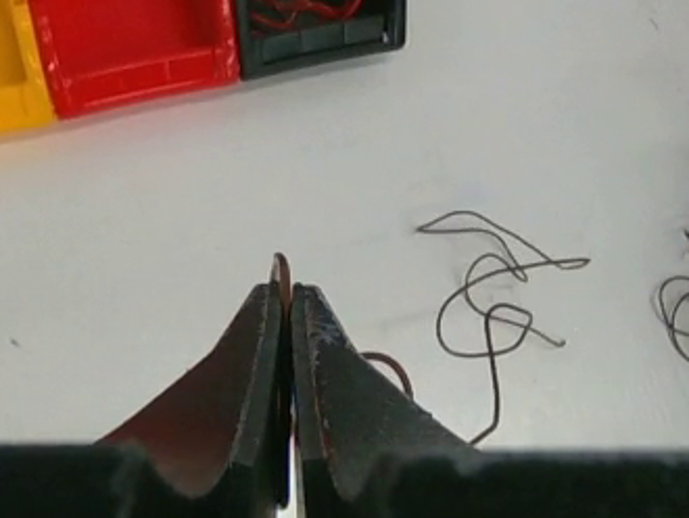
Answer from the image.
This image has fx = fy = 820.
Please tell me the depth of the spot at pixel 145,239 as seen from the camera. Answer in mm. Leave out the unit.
512
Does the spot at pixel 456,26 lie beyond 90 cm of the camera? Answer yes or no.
No
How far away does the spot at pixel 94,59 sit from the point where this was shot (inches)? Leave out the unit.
21.2
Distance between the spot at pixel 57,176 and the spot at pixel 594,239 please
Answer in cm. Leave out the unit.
36.4
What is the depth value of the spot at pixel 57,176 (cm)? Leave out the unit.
51.1
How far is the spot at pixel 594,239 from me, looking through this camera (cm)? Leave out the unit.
57.8
